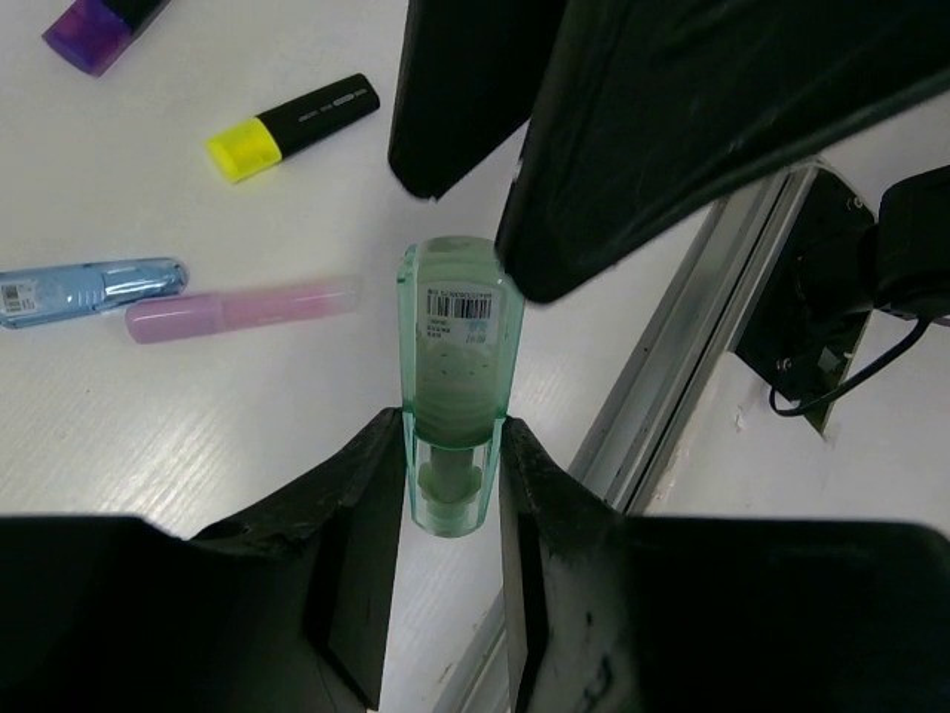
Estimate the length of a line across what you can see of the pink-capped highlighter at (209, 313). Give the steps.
Physical size: about 12.2 cm
Opposite edges: (127, 325), (359, 292)
Size in the image = sqrt((359 - 127)^2 + (325 - 292)^2) = 234 px
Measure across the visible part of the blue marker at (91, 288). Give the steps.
Physical size: about 2.5 cm
Opposite edges: (89, 262), (94, 311)
Size in the image = sqrt((94 - 89)^2 + (311 - 262)^2) = 49 px
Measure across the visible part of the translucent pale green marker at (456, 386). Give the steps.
Physical size: about 2.5 cm
Opposite edges: (403, 388), (511, 384)
Size in the image = sqrt((511 - 403)^2 + (388 - 384)^2) = 108 px
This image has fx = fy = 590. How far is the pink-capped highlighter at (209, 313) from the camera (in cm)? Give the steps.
Depth = focal length * physical size / size in the image = 590 * 12.2 / 234 = 30.8 cm
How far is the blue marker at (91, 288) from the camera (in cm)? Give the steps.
Depth = focal length * physical size / size in the image = 590 * 2.5 / 49 = 30.1 cm
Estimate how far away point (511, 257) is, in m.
0.082
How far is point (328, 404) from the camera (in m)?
0.338
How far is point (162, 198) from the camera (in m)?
0.315
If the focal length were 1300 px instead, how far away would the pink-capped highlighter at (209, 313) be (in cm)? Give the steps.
Depth = focal length * physical size / size in the image = 1300 * 12.2 / 234 = 67.8 cm
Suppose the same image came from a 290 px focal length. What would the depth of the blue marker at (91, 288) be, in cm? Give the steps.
Depth = focal length * physical size / size in the image = 290 * 2.5 / 49 = 14.8 cm
